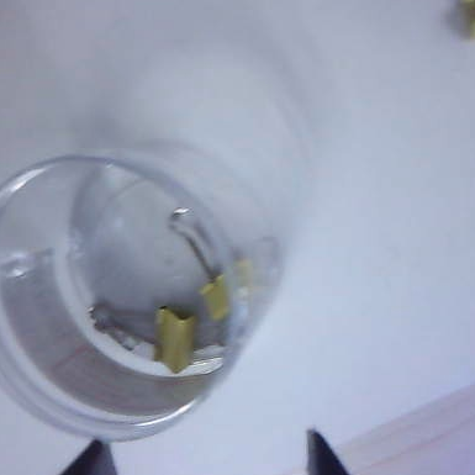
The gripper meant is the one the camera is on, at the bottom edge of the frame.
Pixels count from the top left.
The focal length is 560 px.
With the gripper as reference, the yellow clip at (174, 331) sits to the left.
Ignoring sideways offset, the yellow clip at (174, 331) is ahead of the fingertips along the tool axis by one hundred twenty-three millimetres.
